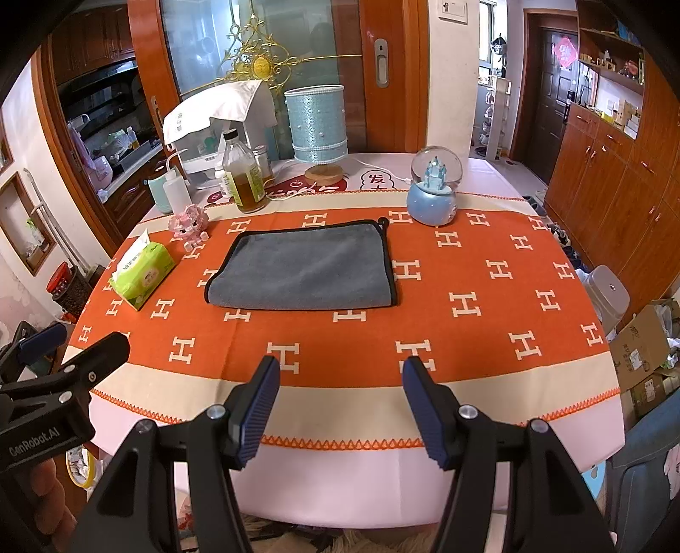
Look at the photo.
Which one is more distant from the lens: point column 166, row 380 or point column 244, row 169?
Answer: Point column 244, row 169
distance camera point column 339, row 215
Answer: 52.2 centimeters
Judge whether point column 388, row 102 lies more than 39 centimeters away from the camera. (yes/no)
Answer: Yes
